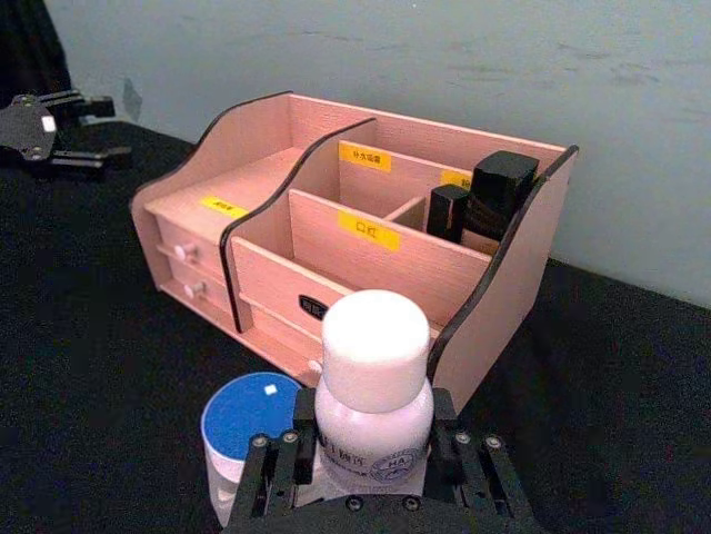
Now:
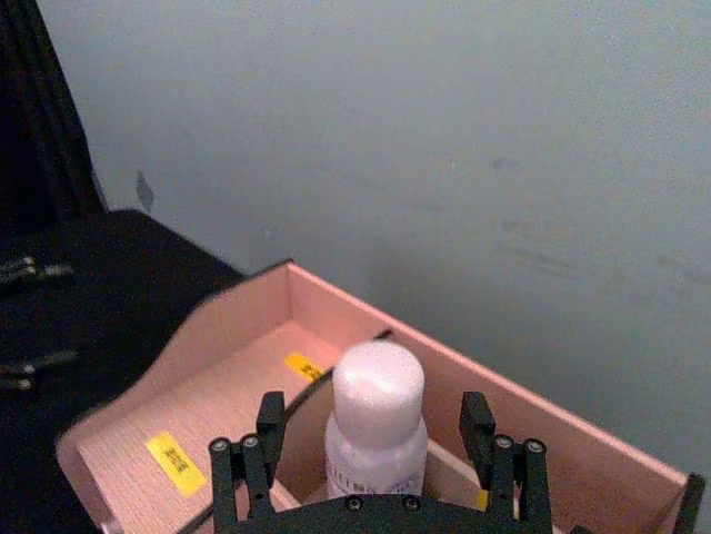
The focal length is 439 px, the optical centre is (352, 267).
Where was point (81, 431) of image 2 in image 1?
[146, 195]
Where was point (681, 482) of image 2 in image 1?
[563, 150]
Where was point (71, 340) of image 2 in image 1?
[93, 201]
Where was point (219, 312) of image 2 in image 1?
[240, 120]
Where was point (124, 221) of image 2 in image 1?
[112, 129]
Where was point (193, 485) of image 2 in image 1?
[240, 214]
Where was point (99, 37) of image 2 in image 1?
out of view
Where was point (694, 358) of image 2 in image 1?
[585, 121]
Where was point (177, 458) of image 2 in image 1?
[224, 205]
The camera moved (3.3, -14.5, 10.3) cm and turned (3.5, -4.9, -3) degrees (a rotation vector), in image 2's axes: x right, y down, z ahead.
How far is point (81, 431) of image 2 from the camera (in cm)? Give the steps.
Same point in image 1: (146, 195)
Lens distortion: small
Corrected for the turn = (146, 195) rotated by (-3.5, 4.9, 3) degrees = (195, 215)
Parallax in y = 215 - 431 = -216 px
Pixels from centre = 215 - 267 = -52 px
Depth = (focal length * move down - pixels from centre * move ahead) / parallax = (439 * (-14.5) - (-52) * 10.3) / (-216) = (-6365.5 - (-535.6)) / (-216) = -5829.9 / (-216) = 27.0 cm
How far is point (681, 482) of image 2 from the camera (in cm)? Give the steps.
Same point in image 1: (563, 150)
Lens distortion: small
Corrected for the turn = (563, 150) rotated by (-3.5, 4.9, 3) degrees = (613, 186)
Parallax in y = 186 - 482 = -296 px
Pixels from centre = 186 - 267 = -81 px
Depth = (focal length * move down - pixels from centre * move ahead) / parallax = (439 * (-14.5) - (-81) * 10.3) / (-296) = (-6365.5 - (-834.3)) / (-296) = -5531.2 / (-296) = 18.7 cm
